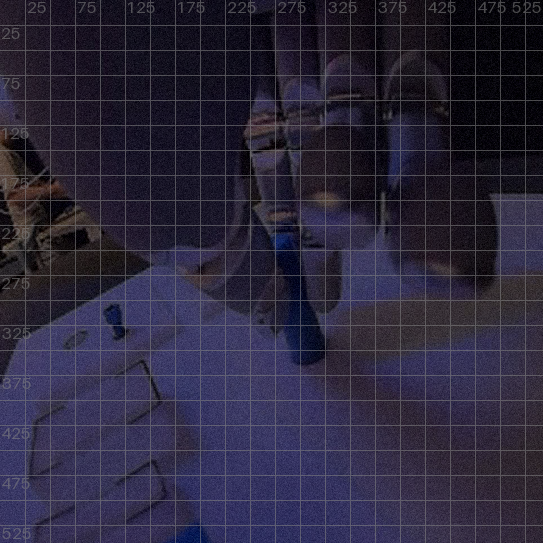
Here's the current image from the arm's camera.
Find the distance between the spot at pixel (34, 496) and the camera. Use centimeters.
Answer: about 10.7 cm
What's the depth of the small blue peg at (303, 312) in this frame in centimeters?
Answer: about 13.1 cm
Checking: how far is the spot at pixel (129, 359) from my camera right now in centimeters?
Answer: about 18.7 cm
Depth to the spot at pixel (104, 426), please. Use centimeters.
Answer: about 12.1 cm
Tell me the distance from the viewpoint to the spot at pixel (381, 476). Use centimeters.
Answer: about 9.5 cm
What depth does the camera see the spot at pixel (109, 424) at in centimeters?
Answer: about 12.1 cm
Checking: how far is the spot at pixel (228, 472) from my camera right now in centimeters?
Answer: about 11.2 cm
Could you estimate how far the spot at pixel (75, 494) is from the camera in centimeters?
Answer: about 9.5 cm
